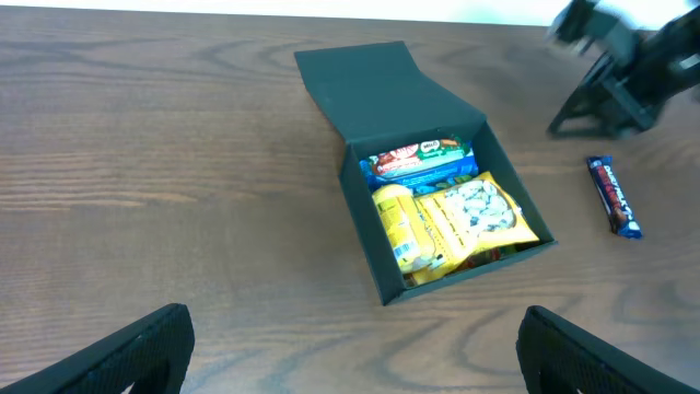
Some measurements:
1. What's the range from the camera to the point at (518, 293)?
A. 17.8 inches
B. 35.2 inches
A
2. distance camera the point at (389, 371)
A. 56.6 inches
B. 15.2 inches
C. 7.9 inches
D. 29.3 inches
B
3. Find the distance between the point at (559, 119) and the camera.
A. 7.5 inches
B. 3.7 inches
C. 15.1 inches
C
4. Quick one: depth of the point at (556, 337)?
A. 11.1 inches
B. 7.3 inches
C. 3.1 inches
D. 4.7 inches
C
